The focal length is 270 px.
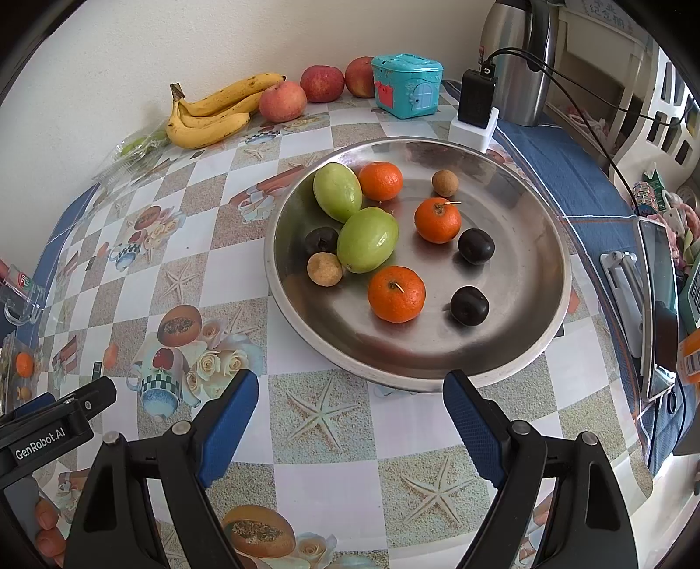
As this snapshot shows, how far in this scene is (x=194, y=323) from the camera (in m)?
0.20

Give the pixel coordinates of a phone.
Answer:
(661, 307)

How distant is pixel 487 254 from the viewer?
177 mm

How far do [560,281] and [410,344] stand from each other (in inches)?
4.77

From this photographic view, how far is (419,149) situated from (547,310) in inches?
7.47

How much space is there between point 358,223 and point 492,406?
5.51 inches

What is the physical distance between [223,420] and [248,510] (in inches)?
4.49

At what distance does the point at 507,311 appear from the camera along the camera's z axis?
174 millimetres

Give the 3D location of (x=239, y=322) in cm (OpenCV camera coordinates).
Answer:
(-8.5, 1.7, 19.5)

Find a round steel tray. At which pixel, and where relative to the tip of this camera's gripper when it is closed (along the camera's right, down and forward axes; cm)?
[538, 333], offset (11.8, -1.6, 0.8)

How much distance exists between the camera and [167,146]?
1.277ft

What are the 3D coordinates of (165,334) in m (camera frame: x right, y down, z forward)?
(-0.163, 0.030, 0.197)

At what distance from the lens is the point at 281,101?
0.29 meters

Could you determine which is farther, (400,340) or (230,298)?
(230,298)

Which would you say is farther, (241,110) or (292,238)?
(241,110)

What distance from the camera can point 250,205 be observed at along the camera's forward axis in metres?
0.25

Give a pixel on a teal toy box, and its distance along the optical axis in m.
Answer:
(407, 86), 0.253 m

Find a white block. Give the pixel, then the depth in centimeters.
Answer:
[472, 134], 24.4 centimeters

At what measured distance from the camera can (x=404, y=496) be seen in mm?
129

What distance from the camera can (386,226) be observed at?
17.8 cm

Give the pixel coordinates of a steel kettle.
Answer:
(516, 61)

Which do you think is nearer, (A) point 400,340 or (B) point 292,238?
(A) point 400,340
